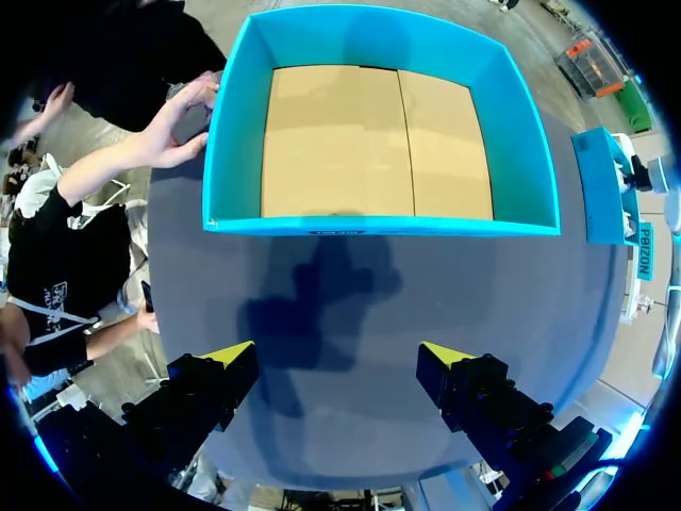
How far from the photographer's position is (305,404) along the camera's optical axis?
323 mm

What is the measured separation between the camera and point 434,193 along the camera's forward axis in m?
0.29

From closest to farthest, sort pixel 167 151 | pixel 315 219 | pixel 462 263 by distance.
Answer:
pixel 315 219, pixel 167 151, pixel 462 263

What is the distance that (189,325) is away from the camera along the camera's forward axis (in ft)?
1.01

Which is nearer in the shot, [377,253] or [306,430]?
[377,253]

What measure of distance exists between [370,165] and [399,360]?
0.29 metres

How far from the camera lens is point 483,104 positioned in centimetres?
25.5

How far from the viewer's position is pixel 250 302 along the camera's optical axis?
0.31 meters

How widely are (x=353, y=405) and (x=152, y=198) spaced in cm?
50.5

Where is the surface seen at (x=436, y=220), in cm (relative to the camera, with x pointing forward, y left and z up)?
(16.1, -7.6, 3.1)

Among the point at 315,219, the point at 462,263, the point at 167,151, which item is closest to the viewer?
the point at 315,219

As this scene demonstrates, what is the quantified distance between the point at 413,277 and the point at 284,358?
22.6 centimetres

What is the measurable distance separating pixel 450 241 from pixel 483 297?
0.381ft

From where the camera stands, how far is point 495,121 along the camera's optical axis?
0.24 meters

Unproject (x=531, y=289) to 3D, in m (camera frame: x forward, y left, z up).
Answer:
(0.314, -0.374, -0.055)

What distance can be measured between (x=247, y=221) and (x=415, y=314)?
0.857 feet

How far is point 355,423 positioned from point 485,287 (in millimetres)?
325

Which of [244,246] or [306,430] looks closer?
[244,246]

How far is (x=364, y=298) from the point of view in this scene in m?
0.31

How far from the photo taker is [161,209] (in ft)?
0.95

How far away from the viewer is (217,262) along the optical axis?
0.30 metres

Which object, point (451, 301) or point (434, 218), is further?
point (451, 301)

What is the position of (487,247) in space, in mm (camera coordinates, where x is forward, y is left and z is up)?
(305, -241, 21)
